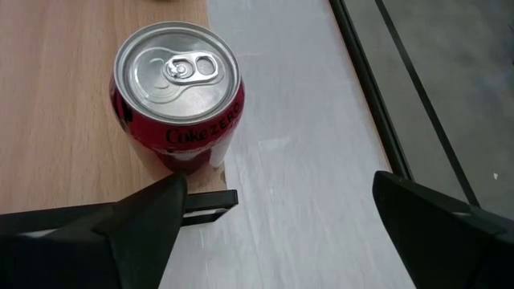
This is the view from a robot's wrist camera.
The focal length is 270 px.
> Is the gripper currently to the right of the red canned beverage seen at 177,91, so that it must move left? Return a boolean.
true
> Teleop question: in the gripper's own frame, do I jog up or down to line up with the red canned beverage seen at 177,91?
up
